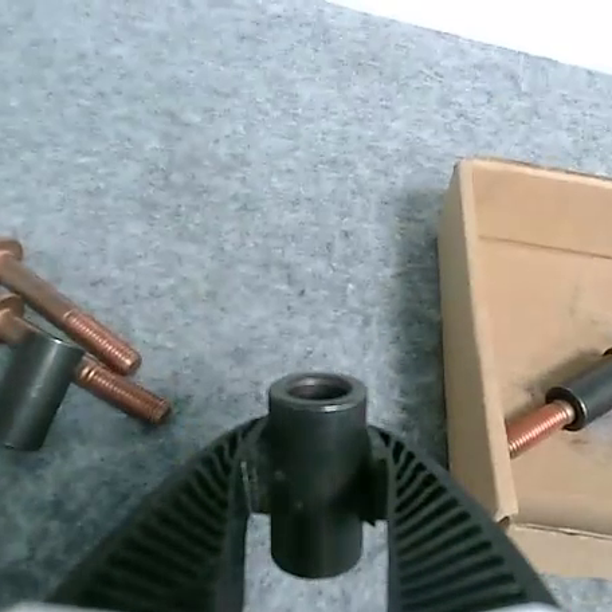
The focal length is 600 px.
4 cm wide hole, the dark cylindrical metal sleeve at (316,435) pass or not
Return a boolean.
True

